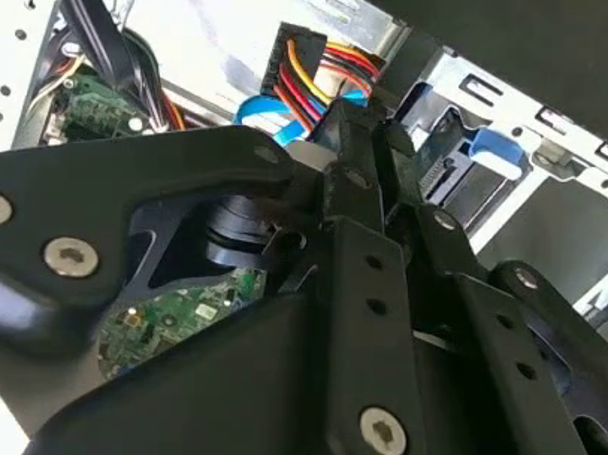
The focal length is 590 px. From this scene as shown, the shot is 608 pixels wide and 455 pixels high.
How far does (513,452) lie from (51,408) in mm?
56

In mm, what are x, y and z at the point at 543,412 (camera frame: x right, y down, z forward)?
(33, 25, 82)

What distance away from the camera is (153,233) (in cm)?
9.8

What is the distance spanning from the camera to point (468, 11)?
142 mm

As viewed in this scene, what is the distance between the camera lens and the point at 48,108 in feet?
1.136

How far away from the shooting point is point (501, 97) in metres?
0.159

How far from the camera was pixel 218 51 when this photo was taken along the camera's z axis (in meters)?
0.335

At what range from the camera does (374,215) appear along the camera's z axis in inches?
4.63

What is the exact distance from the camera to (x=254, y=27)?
0.325 m

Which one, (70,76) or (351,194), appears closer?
(351,194)

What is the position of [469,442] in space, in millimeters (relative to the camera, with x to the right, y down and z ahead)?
(23, 29, 82)

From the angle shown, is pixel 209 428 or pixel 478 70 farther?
pixel 478 70

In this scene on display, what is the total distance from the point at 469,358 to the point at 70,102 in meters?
0.312

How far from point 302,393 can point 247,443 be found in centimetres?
1.1

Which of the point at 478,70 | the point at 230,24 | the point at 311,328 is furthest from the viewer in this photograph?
the point at 230,24

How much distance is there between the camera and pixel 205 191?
101mm

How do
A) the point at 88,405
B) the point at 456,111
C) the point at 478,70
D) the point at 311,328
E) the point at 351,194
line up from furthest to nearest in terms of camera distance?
the point at 456,111, the point at 478,70, the point at 351,194, the point at 311,328, the point at 88,405

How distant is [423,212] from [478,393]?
55mm

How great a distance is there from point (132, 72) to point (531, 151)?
0.151 meters

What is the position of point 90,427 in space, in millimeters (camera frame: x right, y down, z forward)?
(-21, 20, 62)

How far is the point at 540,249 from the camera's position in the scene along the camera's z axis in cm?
27.2
